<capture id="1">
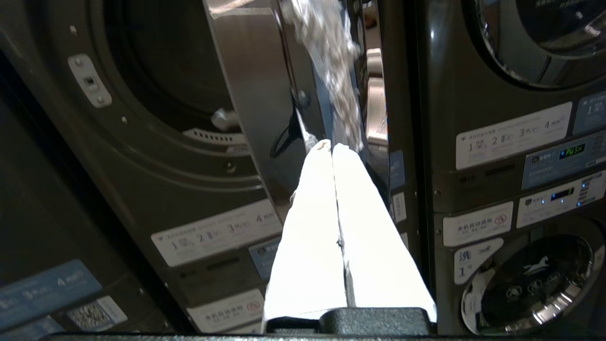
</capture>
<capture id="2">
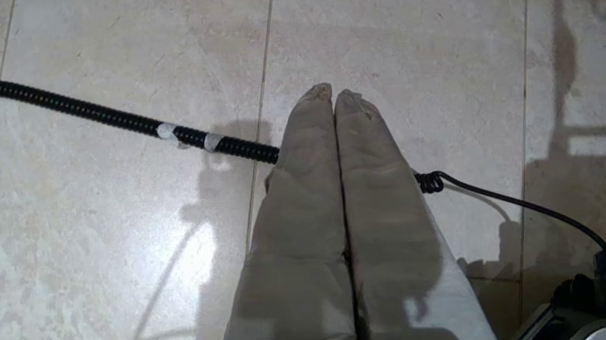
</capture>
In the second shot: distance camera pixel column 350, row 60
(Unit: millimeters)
approx. 665 millimetres

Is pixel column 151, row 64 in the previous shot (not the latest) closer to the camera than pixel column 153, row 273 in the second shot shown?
yes

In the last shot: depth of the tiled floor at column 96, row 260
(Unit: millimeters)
approx. 633 millimetres

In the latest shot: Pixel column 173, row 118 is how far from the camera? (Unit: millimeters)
approx. 650 millimetres

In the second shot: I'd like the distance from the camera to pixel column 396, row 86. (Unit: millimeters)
approx. 664 millimetres

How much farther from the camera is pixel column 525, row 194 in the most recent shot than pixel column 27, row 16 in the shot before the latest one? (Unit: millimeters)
205 millimetres

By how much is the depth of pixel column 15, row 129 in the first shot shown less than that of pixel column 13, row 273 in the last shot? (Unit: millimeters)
101 millimetres

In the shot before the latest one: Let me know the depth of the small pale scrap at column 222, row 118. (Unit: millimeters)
approx. 617 millimetres

